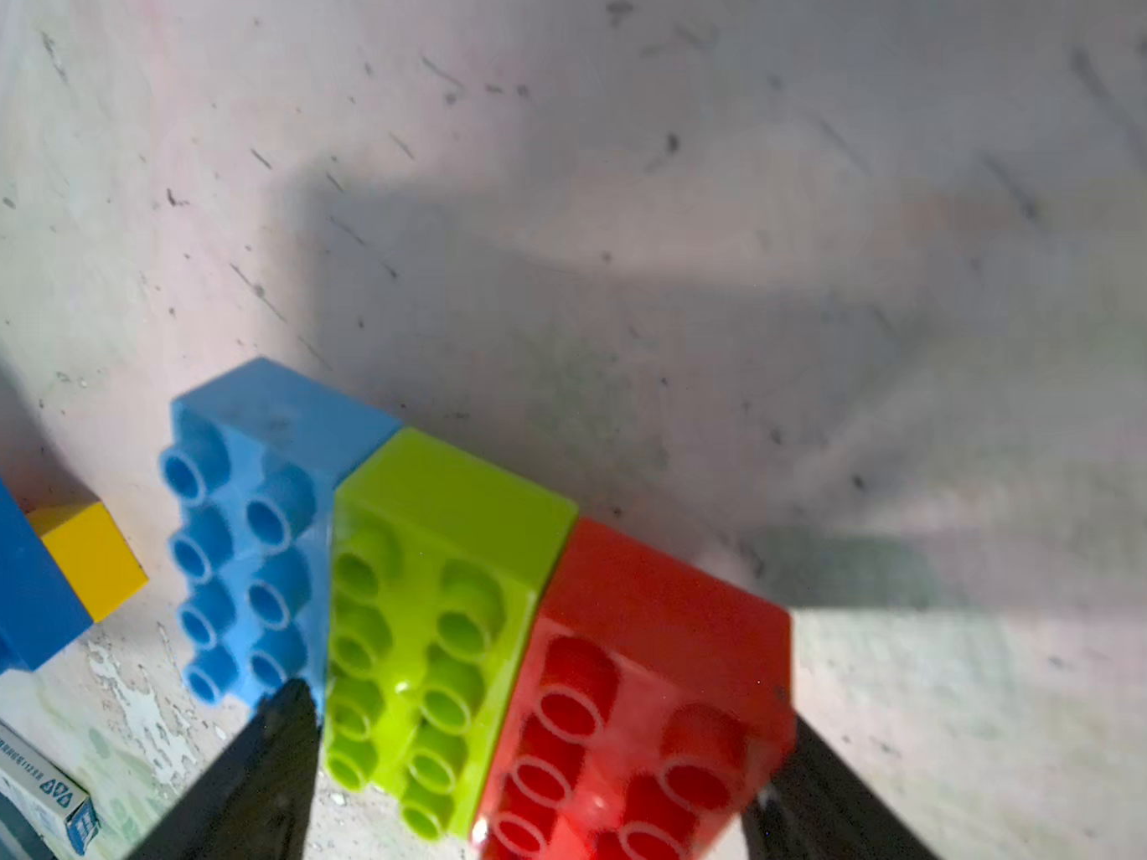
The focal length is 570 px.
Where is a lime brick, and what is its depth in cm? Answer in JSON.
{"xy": [451, 533], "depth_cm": 7.7}
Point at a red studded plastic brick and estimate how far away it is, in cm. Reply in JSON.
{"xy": [646, 736], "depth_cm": 7.4}
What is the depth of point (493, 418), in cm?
11.4
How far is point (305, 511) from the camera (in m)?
0.083
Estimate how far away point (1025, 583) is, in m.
0.084
